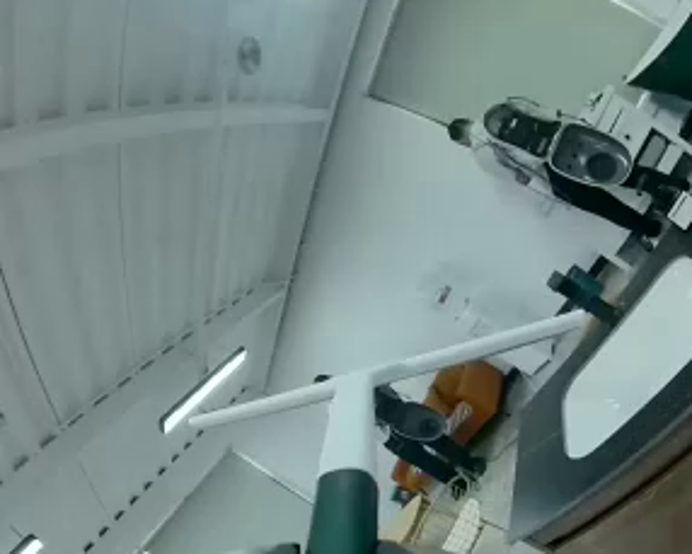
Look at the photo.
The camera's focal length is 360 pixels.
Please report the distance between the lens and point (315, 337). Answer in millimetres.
4252 millimetres
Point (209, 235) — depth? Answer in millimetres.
2685 millimetres
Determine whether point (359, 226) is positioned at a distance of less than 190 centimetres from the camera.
no
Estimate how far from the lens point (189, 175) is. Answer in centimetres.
224.4 centimetres
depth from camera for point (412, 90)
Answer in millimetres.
3020 millimetres
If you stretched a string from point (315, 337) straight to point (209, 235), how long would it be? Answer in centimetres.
199.0 centimetres
